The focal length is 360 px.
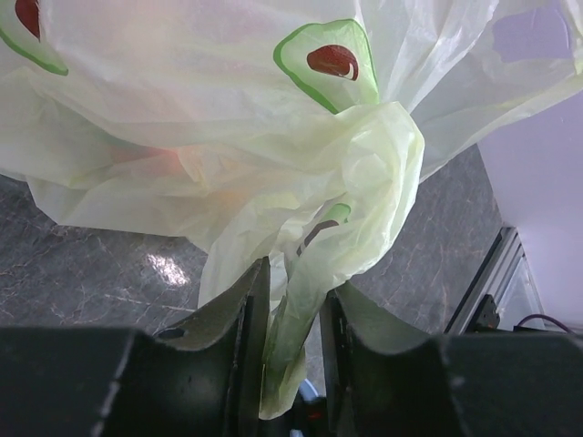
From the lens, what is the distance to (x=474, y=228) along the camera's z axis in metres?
0.676

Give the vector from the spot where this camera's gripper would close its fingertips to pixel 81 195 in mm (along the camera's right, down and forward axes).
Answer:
(-158, -37, 114)

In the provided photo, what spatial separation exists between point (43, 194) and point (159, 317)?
13.0cm

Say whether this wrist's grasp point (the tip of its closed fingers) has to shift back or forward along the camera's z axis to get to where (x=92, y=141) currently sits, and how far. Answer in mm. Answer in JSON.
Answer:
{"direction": "forward", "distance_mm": 113}

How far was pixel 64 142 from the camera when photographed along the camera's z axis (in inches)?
10.06

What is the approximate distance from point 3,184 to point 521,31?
0.731 meters

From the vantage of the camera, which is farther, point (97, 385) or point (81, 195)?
point (81, 195)

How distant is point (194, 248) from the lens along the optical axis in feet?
1.057

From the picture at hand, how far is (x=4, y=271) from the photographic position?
238 mm

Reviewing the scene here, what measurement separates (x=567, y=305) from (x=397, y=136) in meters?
0.959

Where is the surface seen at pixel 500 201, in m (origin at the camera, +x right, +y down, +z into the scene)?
(0.449, -0.040, 0.782)

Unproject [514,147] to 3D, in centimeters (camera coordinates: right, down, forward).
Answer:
(42.9, -14.2, 69.8)

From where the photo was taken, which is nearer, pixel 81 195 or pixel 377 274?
pixel 81 195

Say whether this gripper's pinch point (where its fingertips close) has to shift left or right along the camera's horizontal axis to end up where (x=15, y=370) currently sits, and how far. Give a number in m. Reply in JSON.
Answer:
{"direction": "left", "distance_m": 0.024}

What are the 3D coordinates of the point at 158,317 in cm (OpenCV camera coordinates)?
(-11.7, 8.2, 30.0)

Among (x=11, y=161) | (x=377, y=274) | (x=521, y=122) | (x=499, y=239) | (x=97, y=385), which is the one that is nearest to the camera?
(x=97, y=385)

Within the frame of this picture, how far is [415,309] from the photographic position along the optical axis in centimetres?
53.8

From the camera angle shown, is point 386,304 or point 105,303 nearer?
point 105,303

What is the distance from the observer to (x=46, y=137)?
25.0 centimetres

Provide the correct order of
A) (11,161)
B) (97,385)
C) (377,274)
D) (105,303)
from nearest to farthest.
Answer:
(97,385) → (11,161) → (105,303) → (377,274)

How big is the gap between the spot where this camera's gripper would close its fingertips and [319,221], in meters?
0.030

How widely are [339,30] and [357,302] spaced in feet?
0.365

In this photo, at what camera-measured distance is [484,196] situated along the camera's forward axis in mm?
710

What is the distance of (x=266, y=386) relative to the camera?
0.415 ft

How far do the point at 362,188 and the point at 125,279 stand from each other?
0.784 ft

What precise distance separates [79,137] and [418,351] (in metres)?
0.289

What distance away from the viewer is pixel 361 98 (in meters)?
0.150
